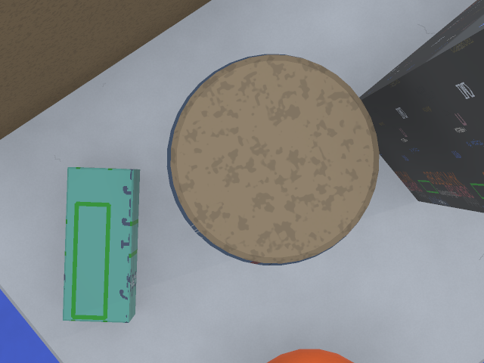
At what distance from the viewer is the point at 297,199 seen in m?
0.249

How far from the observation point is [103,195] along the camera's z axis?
375 millimetres

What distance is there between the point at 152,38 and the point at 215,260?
11.0 centimetres

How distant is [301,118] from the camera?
24.8 centimetres

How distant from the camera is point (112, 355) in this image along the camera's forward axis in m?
0.401

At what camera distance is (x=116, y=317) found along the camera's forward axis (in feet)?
1.233

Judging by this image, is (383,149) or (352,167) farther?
(383,149)

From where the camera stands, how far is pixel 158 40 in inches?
15.69

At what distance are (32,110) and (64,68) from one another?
0.046 meters

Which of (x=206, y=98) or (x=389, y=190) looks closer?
(x=206, y=98)

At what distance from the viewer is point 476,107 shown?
8.22 inches

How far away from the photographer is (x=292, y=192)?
24.9 cm

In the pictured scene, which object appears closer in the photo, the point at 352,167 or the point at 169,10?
the point at 352,167

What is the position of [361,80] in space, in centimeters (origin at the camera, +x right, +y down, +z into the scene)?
(5.7, -4.8, 39.9)

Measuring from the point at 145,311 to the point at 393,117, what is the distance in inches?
6.40

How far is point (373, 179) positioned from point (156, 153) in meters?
0.170

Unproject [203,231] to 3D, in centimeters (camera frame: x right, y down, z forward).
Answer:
(-1.1, 1.5, 25.0)
